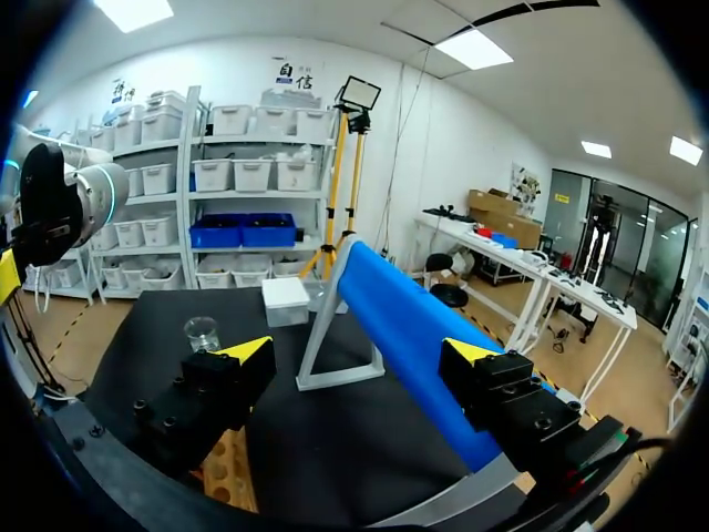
How far is the blue bar at pixel (410,316) from where the picture was taken? Tell me briefly.
Answer: It's 0.6 feet away.
Kindly provide the distance between the white box at pixel (286,297) and the spot at (430,401). Tell me briefly.
Answer: Best guess: 1.5 feet.
Tell me by how much the spot at (465,71) is farther from the camera than the spot at (314,115). Tell me briefly.
Answer: About 1.2 feet.
